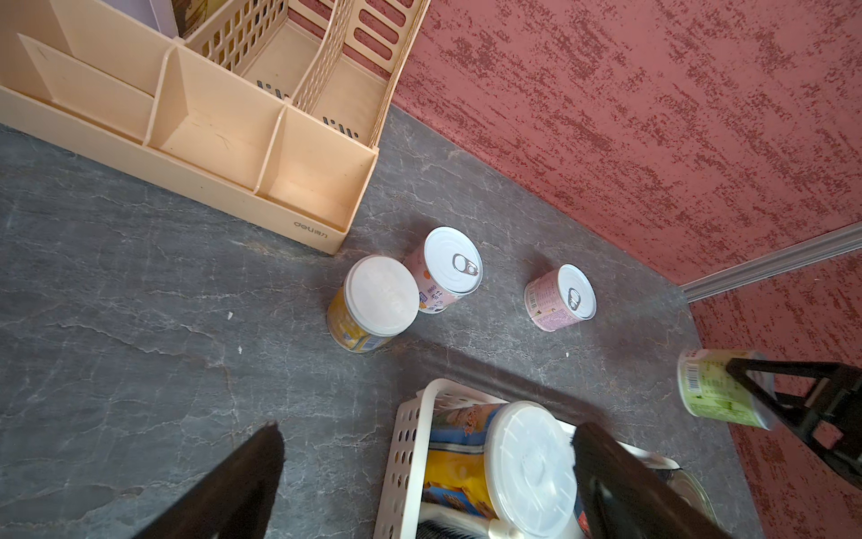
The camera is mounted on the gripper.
the green-labelled pull-tab can located at [718, 391] lateral position vs fingertips - 308 millimeters right
required lateral move for the yellow-orange can located at [373, 303] - left
the yellow-orange can located at [373, 303] forward offset from the gripper tips along the gripper's pointing direction - 143 millimeters
approach-axis distance from fingertips to the green-labelled pull-tab can located at [718, 391] - 167 millimeters
